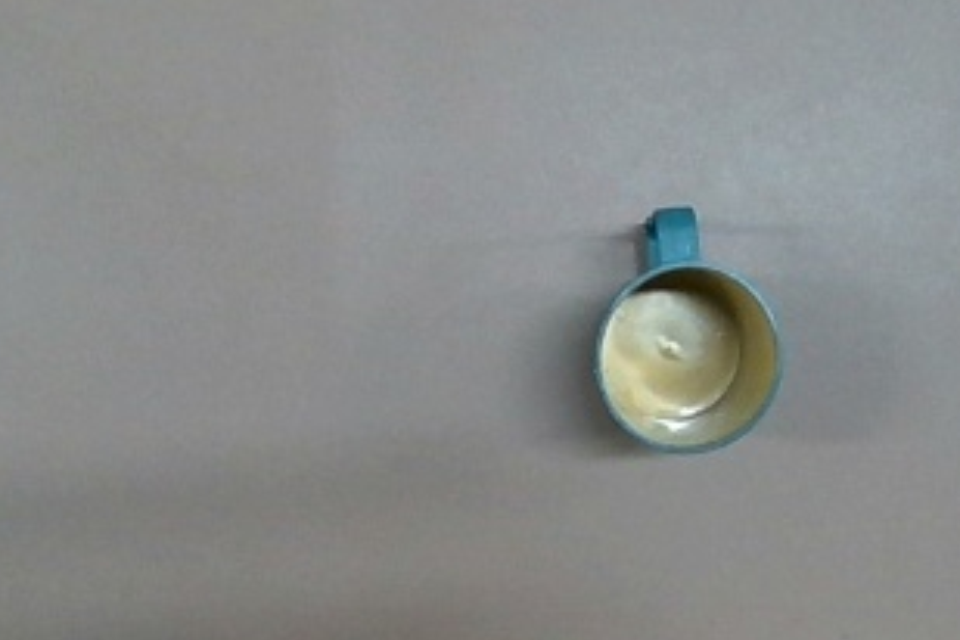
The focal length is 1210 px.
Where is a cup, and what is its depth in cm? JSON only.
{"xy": [688, 349], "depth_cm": 61.3}
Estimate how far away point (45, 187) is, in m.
0.606
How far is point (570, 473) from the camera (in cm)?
62.2
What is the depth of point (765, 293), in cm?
61.1
